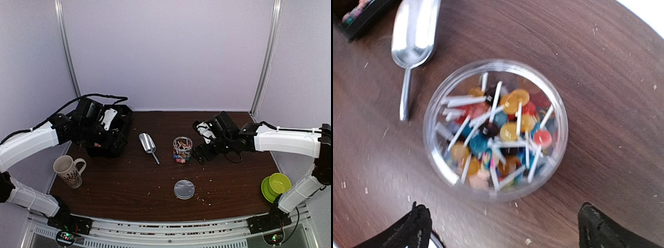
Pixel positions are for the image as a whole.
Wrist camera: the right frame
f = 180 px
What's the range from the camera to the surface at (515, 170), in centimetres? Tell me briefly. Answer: About 12.9 cm.
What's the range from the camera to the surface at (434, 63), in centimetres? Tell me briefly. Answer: About 21.4 cm.
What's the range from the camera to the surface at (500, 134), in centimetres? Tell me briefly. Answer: About 12.6 cm.
